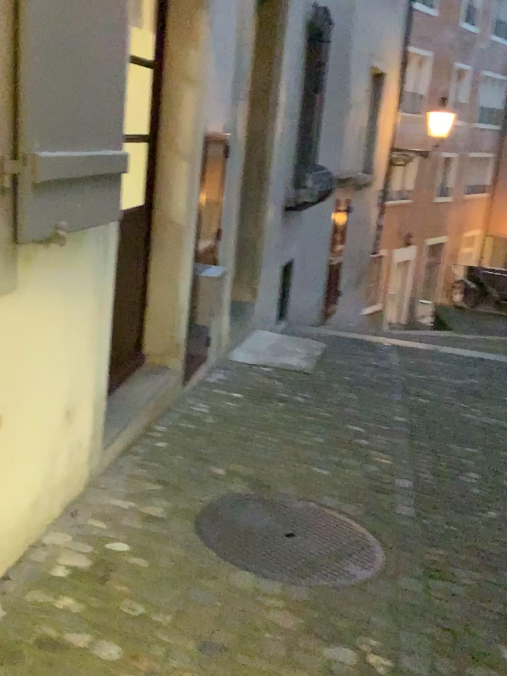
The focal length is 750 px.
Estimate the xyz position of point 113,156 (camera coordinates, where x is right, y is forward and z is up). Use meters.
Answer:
(-0.41, 2.16, 0.53)

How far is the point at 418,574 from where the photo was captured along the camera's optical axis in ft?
8.95

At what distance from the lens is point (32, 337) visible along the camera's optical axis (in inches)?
88.0

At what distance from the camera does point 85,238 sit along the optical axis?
8.68 feet

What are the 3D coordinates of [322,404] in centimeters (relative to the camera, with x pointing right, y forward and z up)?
(42, 466, -41)

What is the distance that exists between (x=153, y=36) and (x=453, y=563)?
9.52ft

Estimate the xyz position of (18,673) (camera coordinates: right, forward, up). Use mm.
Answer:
(-583, 1877, -829)

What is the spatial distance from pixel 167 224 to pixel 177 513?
5.63 ft

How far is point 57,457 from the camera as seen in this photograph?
254 centimetres

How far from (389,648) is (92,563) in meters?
0.94

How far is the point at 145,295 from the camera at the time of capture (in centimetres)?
413

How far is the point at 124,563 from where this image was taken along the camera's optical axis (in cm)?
245

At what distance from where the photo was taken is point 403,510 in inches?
128

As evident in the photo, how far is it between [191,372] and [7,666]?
2.51 metres

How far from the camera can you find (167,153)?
155 inches

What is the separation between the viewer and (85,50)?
6.64 ft

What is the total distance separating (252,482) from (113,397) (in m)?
0.90
